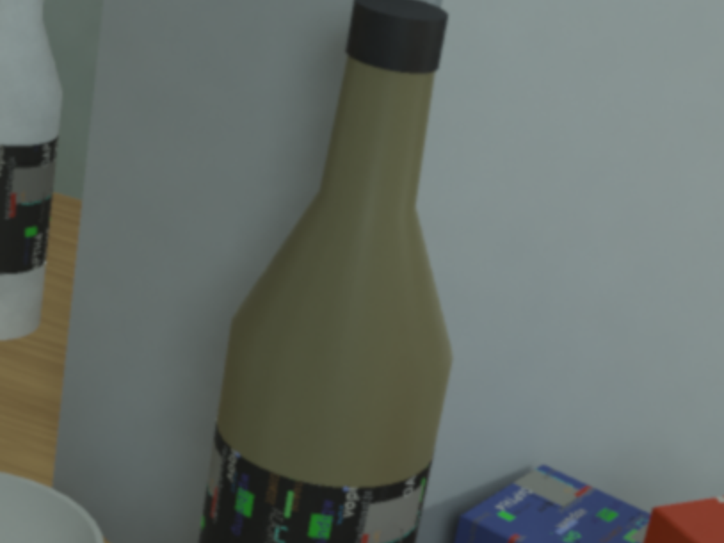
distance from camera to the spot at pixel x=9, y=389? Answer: The camera is 88.9 cm from the spot at pixel x=9, y=389.
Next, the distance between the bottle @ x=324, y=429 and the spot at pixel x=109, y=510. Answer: Roughly 25.9 cm.
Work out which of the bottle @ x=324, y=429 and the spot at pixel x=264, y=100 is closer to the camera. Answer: That's the bottle @ x=324, y=429.
